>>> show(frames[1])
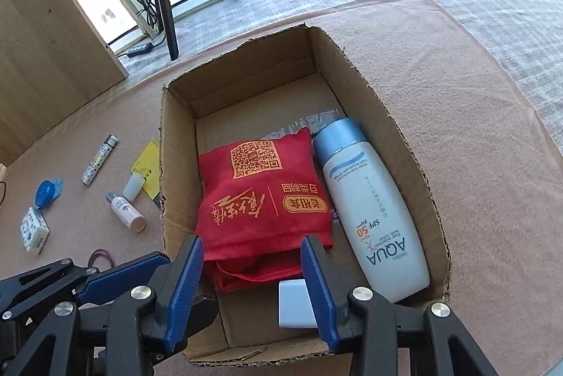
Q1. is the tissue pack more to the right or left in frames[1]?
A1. Left

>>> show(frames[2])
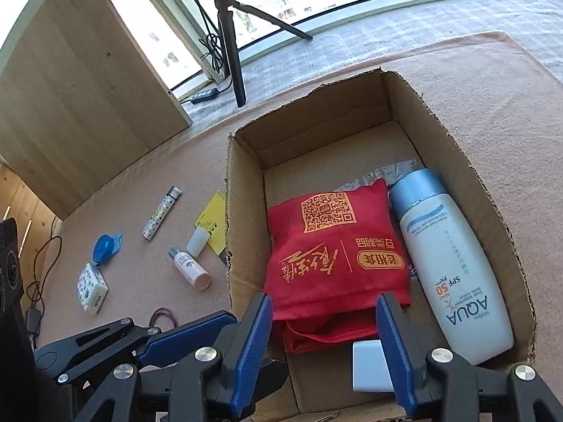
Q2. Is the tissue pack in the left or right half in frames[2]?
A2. Left

